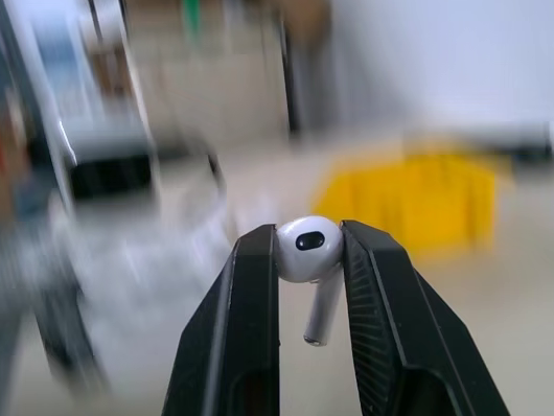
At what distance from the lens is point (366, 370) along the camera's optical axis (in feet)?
0.227

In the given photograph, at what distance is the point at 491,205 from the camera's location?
394mm

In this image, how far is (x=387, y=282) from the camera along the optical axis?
0.069 metres

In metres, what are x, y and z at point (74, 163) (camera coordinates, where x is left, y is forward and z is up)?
(0.103, 0.211, 0.023)

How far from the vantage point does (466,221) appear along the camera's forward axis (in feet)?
1.301

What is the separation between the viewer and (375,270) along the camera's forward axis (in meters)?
0.072

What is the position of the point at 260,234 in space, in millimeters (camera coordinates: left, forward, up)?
(3, 91, -6)

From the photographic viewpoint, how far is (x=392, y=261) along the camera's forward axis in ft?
0.243

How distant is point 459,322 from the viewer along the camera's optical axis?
6.4cm

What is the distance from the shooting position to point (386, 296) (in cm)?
6.7

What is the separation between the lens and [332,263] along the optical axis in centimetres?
9.6
